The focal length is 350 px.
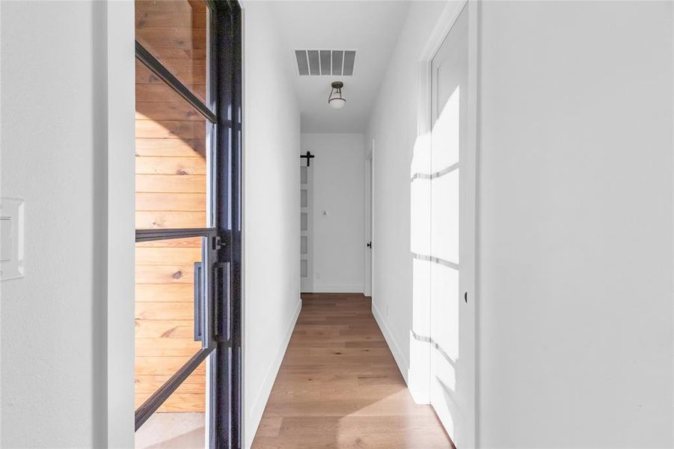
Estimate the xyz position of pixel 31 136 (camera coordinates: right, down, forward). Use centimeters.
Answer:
(-43, -12, 49)

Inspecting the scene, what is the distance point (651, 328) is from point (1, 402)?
0.98 metres

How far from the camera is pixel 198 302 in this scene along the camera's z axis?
1.36 metres

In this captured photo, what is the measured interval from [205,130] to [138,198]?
0.61 m

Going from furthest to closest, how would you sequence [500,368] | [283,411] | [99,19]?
[283,411]
[500,368]
[99,19]

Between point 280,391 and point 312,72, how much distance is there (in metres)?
2.79

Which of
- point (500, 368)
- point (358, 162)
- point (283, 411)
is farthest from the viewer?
point (358, 162)

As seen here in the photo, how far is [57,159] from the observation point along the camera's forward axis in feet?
1.75

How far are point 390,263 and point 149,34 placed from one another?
262 centimetres

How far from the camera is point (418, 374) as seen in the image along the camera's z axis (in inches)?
86.4

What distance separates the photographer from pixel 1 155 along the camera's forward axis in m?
0.45

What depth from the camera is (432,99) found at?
2160 mm

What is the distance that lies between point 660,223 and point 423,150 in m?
1.64

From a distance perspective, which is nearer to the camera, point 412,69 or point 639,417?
point 639,417

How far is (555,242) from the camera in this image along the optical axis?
86cm

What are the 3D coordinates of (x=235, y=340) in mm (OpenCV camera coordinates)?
(-469, 533, 1622)

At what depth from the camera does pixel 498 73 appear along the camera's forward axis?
112cm

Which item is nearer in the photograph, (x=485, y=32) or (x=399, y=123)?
(x=485, y=32)

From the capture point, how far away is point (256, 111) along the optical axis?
1.93 metres

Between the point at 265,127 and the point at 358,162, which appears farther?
the point at 358,162

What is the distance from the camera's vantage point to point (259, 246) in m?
2.03

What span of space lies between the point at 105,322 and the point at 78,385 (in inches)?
3.9

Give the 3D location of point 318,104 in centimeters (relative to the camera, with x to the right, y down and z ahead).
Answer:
(-23, -145, 426)
